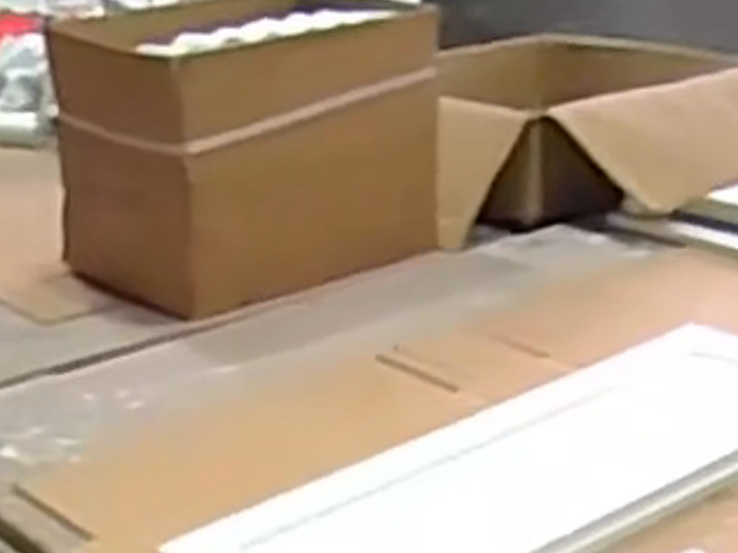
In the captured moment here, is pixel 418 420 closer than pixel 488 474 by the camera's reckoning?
No

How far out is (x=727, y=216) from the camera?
5.746 ft

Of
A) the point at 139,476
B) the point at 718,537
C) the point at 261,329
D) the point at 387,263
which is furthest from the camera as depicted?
the point at 387,263

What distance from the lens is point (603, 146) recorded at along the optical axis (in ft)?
5.84

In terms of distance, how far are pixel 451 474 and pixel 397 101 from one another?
605 millimetres

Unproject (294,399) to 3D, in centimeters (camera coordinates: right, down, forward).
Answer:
(-6.5, 10.7, 137.2)

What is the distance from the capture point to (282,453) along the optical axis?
4.166 feet

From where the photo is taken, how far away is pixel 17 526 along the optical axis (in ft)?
3.77

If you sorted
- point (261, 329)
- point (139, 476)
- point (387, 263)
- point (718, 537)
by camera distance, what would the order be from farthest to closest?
point (387, 263) → point (261, 329) → point (139, 476) → point (718, 537)

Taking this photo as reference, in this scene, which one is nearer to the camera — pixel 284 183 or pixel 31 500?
pixel 31 500

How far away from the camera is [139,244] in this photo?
1.61 m

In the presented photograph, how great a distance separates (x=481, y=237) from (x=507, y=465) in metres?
0.63

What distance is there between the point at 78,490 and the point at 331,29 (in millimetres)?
629

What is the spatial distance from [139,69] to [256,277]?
0.800 feet

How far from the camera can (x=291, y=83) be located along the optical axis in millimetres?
1610

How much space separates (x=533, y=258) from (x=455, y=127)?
0.17m

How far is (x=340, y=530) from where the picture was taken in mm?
1101

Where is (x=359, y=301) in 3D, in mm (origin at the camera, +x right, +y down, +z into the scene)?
(-10, 25, 1590)

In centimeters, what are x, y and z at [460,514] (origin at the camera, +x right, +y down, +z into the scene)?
(6.4, 16.8, 111.6)

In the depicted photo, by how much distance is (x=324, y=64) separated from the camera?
1.63 m

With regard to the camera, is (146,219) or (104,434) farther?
(146,219)

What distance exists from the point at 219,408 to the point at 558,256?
0.50 meters

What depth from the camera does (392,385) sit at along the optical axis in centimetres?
139.6
